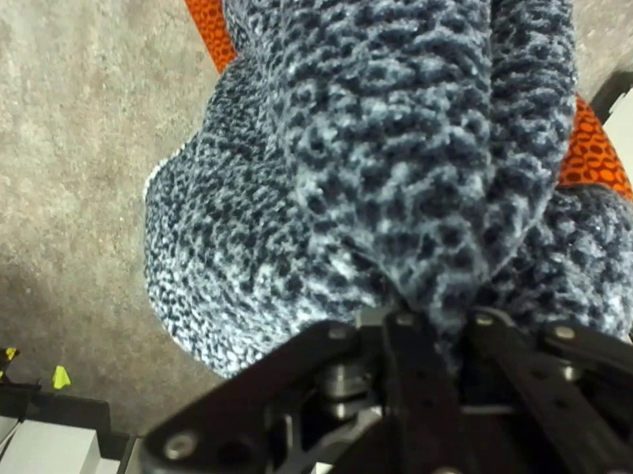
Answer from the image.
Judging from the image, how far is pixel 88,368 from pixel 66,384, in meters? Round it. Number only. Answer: 0.24
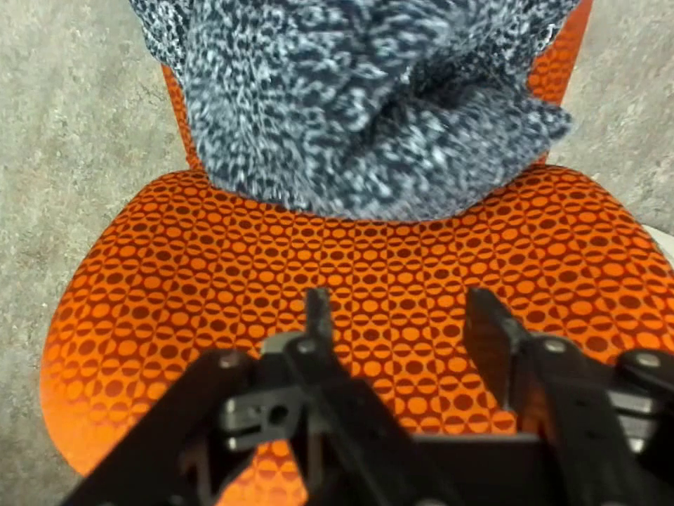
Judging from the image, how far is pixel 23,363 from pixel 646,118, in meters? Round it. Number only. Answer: 1.86
